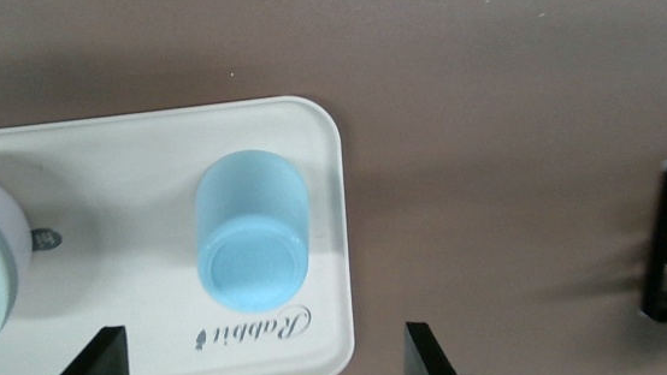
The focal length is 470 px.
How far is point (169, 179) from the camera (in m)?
0.302
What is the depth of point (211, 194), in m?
0.271
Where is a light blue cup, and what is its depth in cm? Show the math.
Pixel: (252, 246)
Opposite edges: (198, 231), (308, 231)
Size in the image = 308 − 198 = 110 px
Actual size ≈ 5.9 cm
Distance = focal length × actual size / size in the image = 470 × 5.9 / 110 = 25.2 cm
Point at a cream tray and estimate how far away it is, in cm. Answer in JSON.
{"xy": [137, 374], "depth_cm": 34.4}
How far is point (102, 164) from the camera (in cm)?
29.4
